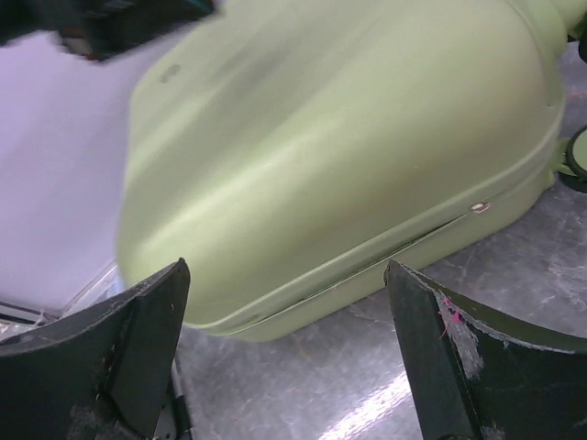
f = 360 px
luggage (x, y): [348, 137]
